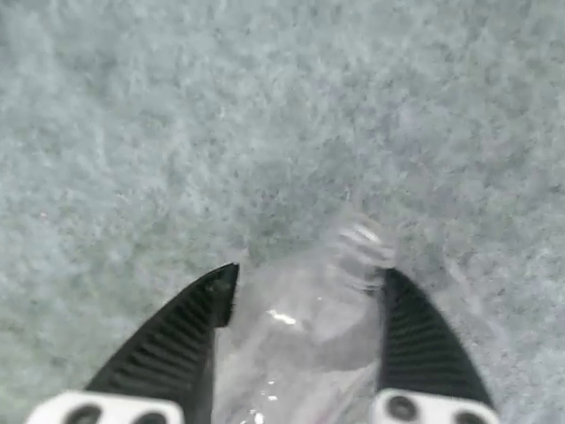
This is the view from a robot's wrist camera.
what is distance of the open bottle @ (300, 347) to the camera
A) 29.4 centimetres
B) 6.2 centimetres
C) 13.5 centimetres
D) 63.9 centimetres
C
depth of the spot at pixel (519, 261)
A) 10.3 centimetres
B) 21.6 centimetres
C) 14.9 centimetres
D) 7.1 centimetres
C
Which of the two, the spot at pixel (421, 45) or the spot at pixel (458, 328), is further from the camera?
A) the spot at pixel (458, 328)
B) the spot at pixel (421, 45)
A
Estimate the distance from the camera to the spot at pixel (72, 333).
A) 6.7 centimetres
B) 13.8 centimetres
B
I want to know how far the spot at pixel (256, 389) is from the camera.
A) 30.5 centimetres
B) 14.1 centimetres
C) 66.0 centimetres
B
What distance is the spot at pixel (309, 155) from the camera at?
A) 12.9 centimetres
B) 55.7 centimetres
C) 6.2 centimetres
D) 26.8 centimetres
A
